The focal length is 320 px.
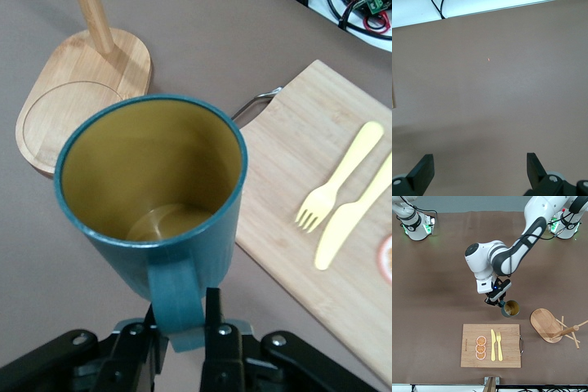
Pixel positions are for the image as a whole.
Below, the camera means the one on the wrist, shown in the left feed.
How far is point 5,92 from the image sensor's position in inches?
15.72

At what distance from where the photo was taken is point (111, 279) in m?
0.309

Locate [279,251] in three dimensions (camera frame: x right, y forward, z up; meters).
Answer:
(0.079, 0.299, -0.053)

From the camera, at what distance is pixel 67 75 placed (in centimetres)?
39.4

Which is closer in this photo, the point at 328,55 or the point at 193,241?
the point at 193,241

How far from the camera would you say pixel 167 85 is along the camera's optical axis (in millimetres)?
398

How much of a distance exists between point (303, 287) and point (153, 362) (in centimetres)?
20.5

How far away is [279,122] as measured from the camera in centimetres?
35.4

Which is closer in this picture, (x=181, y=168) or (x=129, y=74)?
(x=181, y=168)

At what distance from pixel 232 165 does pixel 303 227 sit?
0.182 m

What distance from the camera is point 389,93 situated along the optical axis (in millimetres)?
382

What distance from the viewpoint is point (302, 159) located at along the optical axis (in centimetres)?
33.6

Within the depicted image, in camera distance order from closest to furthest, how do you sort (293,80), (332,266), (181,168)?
1. (181,168)
2. (332,266)
3. (293,80)

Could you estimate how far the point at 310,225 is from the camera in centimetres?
30.6

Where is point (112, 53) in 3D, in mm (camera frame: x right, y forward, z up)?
(-105, 405, 181)

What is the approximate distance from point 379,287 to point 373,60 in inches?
11.59

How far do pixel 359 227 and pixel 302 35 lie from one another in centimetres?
27.8
